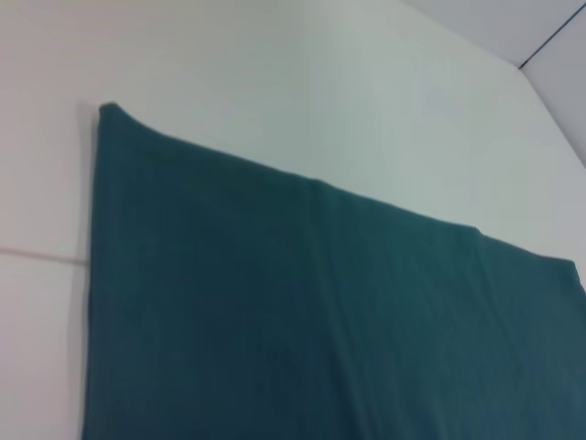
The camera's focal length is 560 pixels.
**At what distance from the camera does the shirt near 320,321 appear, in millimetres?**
The shirt near 320,321 lies at roughly 366 mm from the camera.

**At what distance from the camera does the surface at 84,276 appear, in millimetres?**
The surface at 84,276 lies at roughly 300 mm from the camera.

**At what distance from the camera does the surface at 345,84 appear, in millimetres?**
The surface at 345,84 lies at roughly 606 mm from the camera.

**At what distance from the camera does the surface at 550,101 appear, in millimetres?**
The surface at 550,101 lies at roughly 971 mm from the camera.

